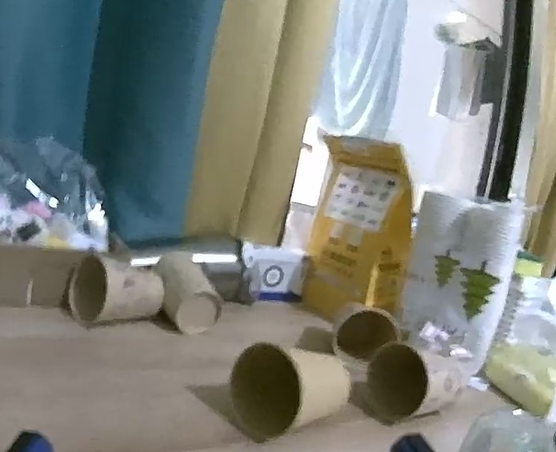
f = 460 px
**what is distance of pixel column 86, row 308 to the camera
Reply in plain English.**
Somewhere near 44.1 cm.

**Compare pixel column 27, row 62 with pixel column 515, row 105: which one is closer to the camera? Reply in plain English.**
Looks like pixel column 27, row 62.

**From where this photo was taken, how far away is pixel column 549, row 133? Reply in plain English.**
Its depth is about 116.4 cm.

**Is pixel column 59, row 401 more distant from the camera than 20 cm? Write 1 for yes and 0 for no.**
1

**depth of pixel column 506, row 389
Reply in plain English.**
Close to 49.0 cm.

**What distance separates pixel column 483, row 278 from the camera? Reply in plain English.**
It's roughly 51.2 cm from the lens.

